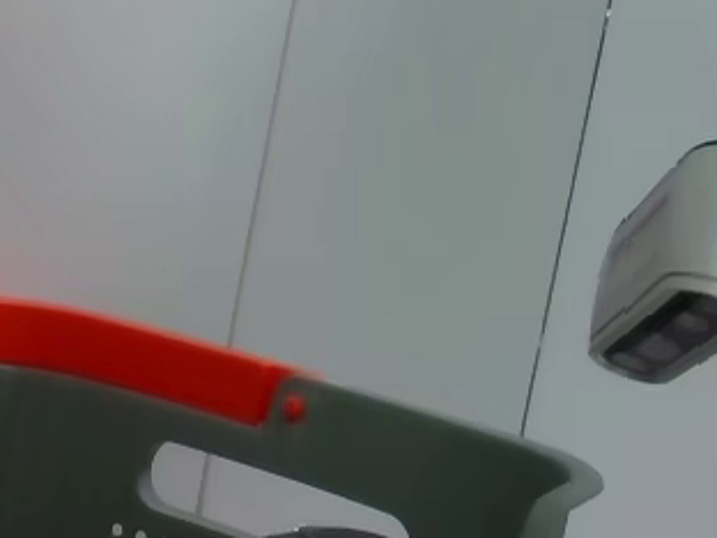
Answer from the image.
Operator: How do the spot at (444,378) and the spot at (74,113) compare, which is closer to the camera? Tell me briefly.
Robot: The closer one is the spot at (74,113).
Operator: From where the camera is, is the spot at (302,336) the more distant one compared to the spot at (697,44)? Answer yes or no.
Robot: No.
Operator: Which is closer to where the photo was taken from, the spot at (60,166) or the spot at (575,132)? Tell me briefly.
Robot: The spot at (60,166), it seems.
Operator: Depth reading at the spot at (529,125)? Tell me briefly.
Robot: Around 38.3 inches.
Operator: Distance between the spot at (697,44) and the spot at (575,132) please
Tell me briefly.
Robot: Approximately 4.3 inches.
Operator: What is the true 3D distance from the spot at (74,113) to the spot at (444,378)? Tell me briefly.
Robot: Around 17.1 inches, point to point.
